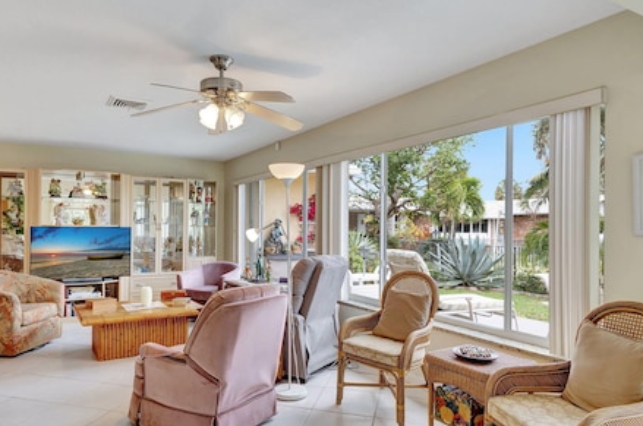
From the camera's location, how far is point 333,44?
288 centimetres

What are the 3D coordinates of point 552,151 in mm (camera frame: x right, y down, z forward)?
(1448, -387, 2915)

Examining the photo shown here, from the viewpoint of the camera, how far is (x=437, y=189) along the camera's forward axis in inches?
159

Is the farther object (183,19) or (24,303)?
(24,303)

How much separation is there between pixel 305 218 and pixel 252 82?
88.5 inches

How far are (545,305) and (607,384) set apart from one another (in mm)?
968

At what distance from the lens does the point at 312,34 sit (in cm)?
271

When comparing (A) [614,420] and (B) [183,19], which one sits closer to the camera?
(A) [614,420]

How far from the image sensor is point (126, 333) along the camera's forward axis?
14.4ft

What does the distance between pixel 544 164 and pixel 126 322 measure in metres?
3.92

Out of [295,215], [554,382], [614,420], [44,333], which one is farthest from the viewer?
[295,215]

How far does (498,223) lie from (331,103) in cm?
182

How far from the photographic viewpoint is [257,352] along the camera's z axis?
280cm

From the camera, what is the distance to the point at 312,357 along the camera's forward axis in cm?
395

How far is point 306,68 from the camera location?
10.8 feet

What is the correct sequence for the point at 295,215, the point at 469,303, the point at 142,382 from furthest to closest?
the point at 295,215 → the point at 469,303 → the point at 142,382

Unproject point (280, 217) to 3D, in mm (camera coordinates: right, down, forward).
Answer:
(-652, 69, 6966)

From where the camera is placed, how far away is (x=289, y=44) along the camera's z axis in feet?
9.38

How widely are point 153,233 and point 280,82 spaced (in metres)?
4.46

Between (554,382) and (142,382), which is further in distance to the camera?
(142,382)

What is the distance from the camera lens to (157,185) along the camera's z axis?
280 inches

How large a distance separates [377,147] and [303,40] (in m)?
1.70

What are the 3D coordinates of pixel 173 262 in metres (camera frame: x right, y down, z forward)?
(-2.45, 0.82, 7.27)
